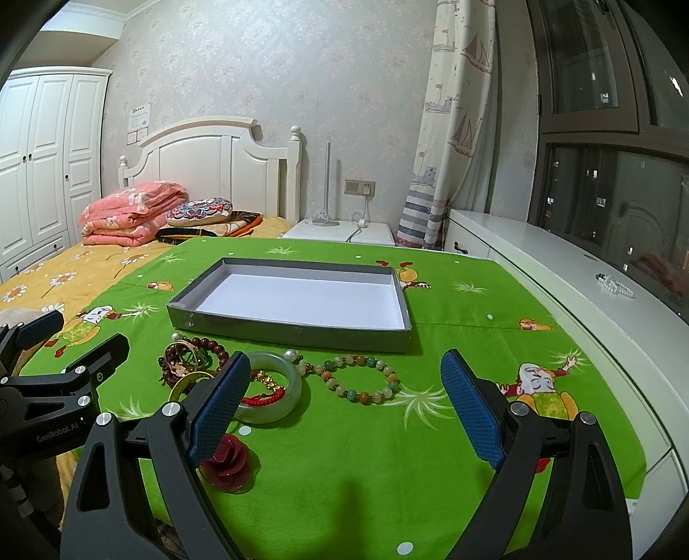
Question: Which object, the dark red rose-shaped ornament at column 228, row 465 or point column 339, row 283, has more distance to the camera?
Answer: Point column 339, row 283 is deeper.

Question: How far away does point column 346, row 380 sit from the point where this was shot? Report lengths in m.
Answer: About 0.246 m from the camera.

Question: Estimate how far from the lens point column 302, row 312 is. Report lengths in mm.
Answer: Roughly 345 mm from the viewpoint.

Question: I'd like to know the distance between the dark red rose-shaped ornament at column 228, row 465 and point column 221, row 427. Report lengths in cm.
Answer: They're about 11.2 cm apart.

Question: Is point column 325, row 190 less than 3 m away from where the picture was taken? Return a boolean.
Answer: True

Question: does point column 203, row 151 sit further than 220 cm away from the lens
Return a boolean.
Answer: False

